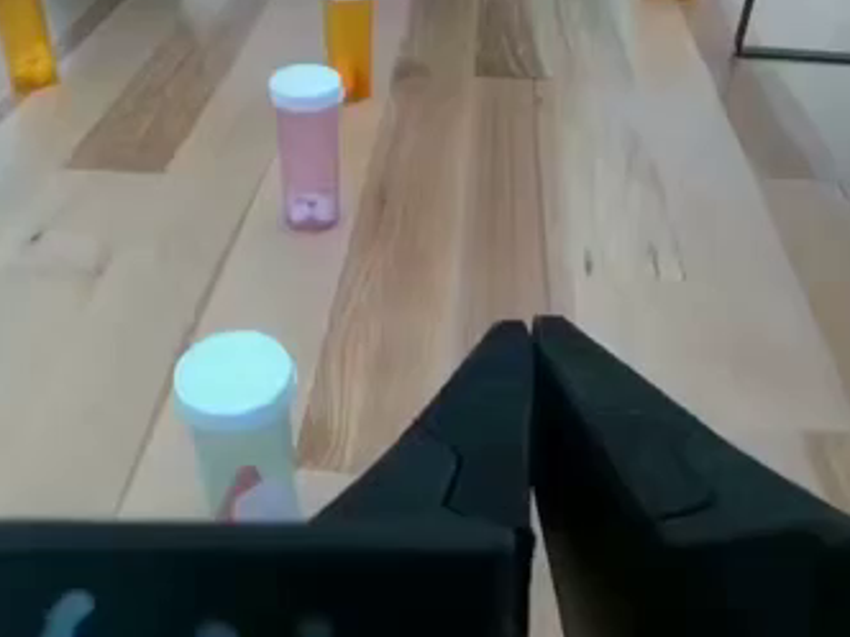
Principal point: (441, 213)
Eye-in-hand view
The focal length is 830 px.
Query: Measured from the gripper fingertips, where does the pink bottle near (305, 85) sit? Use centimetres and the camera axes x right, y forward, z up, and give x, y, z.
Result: [-6.4, 19.2, 6.5]
